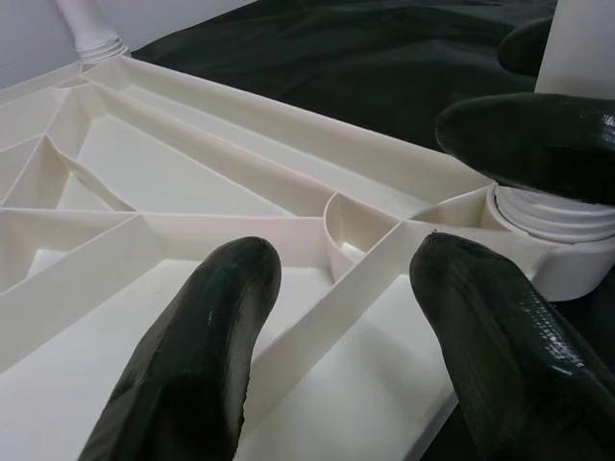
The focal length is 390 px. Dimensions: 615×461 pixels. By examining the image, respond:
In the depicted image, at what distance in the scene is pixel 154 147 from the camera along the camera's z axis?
29.7 cm

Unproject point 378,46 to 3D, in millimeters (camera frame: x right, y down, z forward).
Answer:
(68, -193, 409)

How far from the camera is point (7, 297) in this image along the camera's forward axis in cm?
16.0

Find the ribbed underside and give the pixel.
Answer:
(145, 182)

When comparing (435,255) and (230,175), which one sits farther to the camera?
(230,175)

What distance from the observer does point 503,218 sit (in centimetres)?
14.8

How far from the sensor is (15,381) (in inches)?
6.28

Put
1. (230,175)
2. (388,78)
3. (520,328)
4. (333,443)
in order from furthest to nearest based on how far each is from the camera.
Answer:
(388,78) > (230,175) > (333,443) > (520,328)

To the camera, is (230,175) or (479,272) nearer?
(479,272)

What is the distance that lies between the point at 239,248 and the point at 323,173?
165 millimetres

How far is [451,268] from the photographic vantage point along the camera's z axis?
0.080m

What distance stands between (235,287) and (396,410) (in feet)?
0.283

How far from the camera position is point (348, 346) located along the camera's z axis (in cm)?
15.1

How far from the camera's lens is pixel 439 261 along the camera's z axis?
0.085 meters

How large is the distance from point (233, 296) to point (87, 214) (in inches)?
6.25

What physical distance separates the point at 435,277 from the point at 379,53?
36.0 centimetres

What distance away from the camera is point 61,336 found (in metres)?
0.175

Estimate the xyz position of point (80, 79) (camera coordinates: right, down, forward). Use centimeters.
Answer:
(-22.7, -14.9, 38.2)
